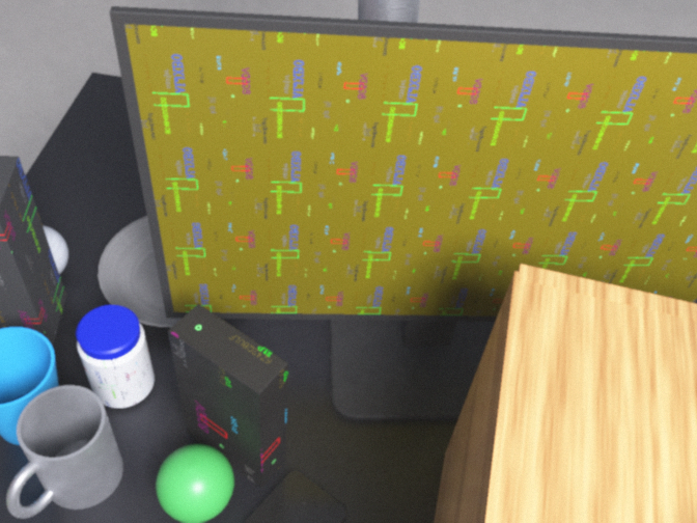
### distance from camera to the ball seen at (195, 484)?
Approximately 663 mm.

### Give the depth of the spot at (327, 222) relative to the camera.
Approximately 672 mm.

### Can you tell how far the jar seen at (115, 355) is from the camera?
Approximately 709 mm.

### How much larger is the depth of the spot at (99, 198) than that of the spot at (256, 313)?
Approximately 201 mm.

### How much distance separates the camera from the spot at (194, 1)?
Approximately 2634 mm.

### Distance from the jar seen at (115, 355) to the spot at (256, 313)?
Approximately 145 mm.

